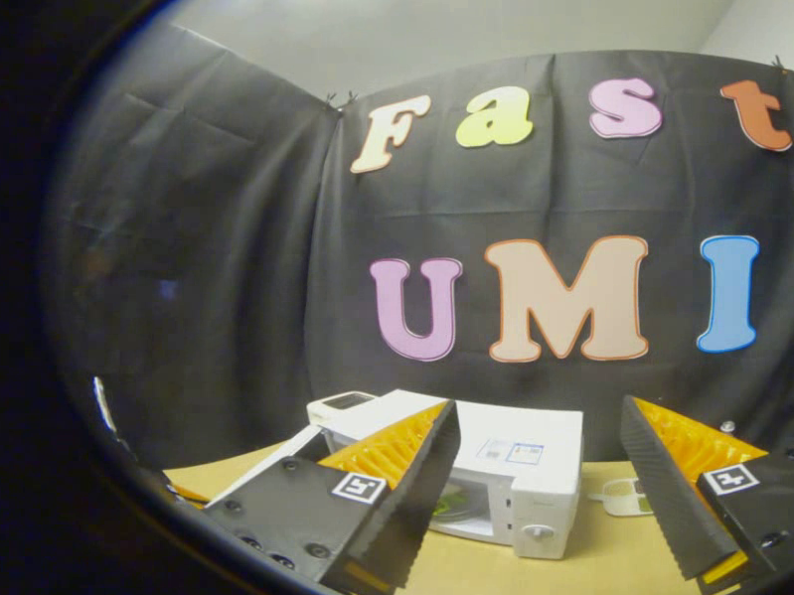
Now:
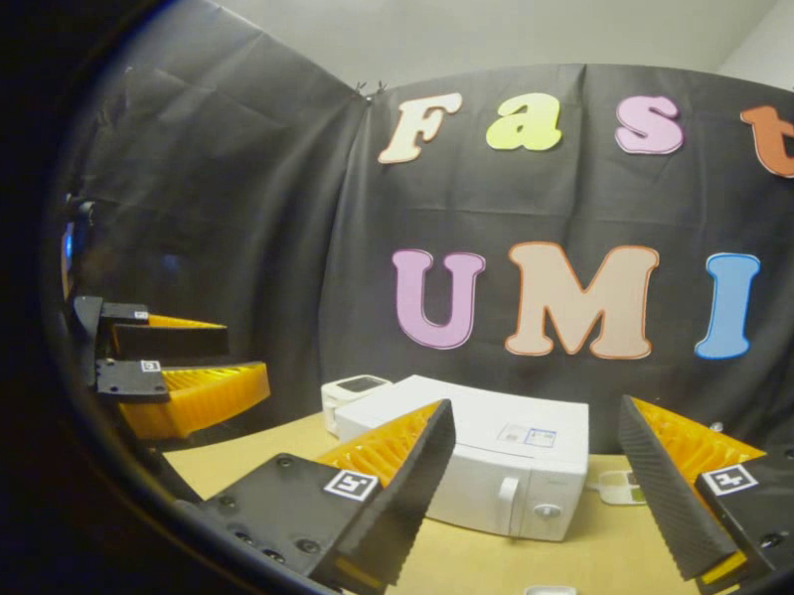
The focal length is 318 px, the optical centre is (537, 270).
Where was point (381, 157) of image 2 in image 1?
[353, 167]
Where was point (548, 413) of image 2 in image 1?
[537, 424]
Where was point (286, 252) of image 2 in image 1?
[266, 270]
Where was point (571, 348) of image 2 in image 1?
[561, 351]
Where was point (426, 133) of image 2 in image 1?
[396, 138]
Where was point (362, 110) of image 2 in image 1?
[333, 122]
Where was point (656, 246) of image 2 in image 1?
[643, 234]
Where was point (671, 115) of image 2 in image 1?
[647, 96]
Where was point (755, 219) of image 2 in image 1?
[748, 197]
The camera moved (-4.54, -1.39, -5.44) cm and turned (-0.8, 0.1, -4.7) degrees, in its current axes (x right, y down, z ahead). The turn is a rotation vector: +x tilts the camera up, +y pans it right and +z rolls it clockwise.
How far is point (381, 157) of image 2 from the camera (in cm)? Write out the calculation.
Same point in image 1: (353, 167)
Lens distortion: too large to triangulate
Depth by eye ≈ 92.6 cm
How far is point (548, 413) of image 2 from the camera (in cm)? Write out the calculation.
Same point in image 1: (537, 424)
Lens distortion: too large to triangulate
Depth by eye ≈ 55.9 cm
